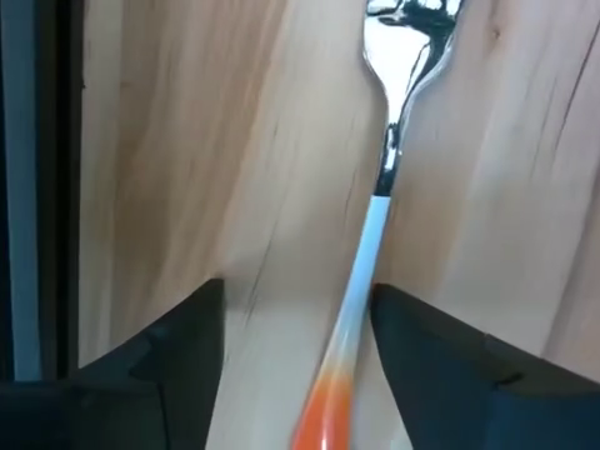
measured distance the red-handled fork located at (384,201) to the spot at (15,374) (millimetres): 99
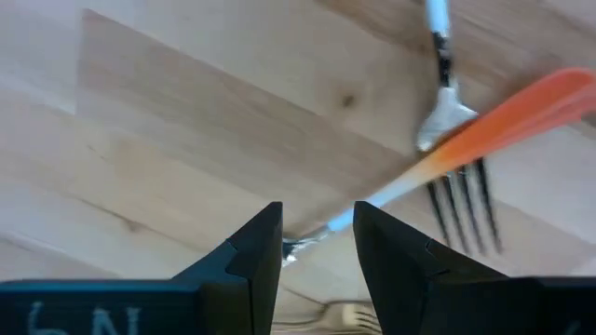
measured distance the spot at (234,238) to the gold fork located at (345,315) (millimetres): 121
